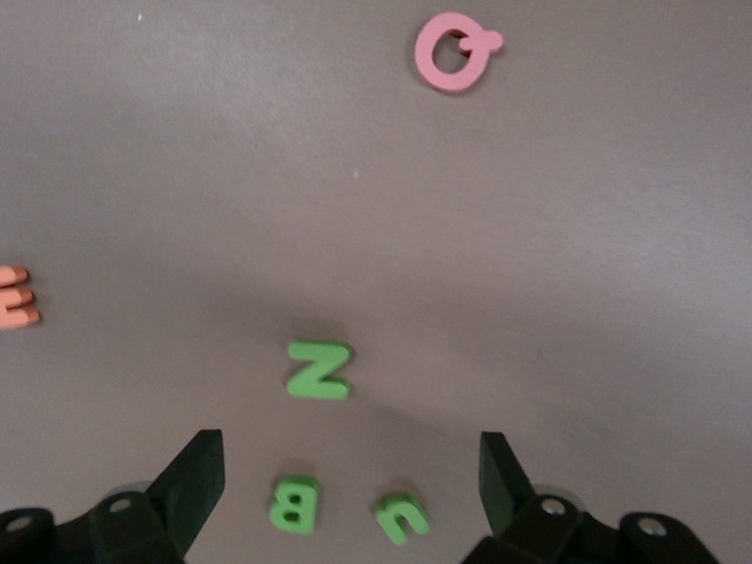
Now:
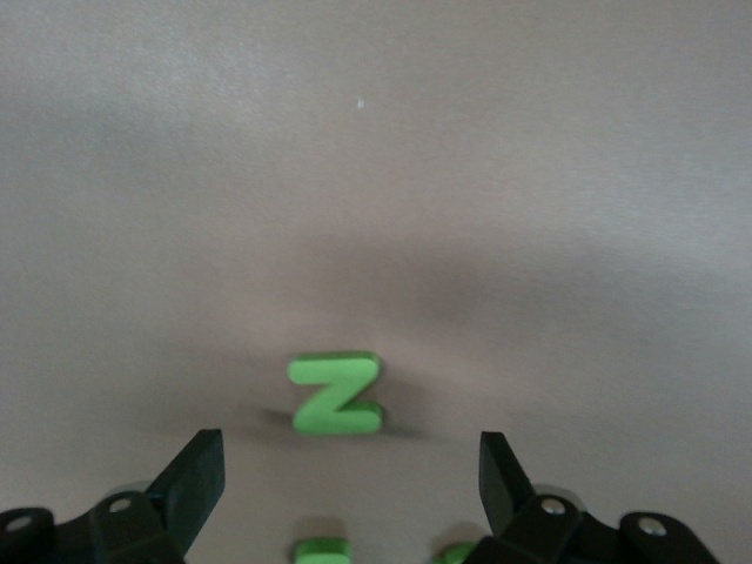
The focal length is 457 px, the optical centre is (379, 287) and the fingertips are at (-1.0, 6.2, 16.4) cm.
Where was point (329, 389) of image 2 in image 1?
[315, 364]
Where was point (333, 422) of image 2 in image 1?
[314, 389]
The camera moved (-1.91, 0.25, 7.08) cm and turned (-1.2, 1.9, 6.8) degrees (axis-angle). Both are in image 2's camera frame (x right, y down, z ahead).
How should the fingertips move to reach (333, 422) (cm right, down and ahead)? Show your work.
Match in image 1: (314, 389)
Lens distortion: small
With the camera's turn undone = (314, 389) rotated by (1.2, -1.9, -6.8) degrees = (311, 387)
Shift in y = 387 - 422 = -35 px
Pixels from centre = 387 - 287 = 100 px
Depth = (focal length · move down - pixels from centre · move ahead) / shift = (457 · 0.25 - 100 · 7.08) / (-35) = (114.25 - 708) / (-35) = -593.75 / (-35) = 17.0 cm
Right of the camera = (x - centre x) · depth / focal length = (333 - 379) · 17.0 / 457 = -1.7 cm
Down from the camera = (y - centre y) · depth / focal length = (422 - 287) · 17.0 / 457 = 5.0 cm
From the fingertips = (right, down, depth) - fingertips = (-1.7, 5.0, 17.0) - (-1.0, 6.2, 16.4) = (-0.7, -1.2, 0.6) cm
If I closed now, would that point be between the fingertips? maybe
